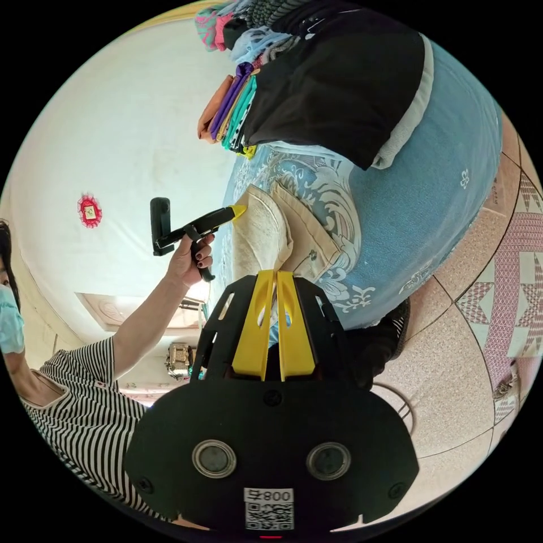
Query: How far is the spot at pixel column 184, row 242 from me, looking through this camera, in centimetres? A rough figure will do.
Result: It's 26 centimetres away.
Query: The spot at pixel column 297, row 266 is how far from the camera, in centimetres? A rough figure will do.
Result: Estimated at 24 centimetres.
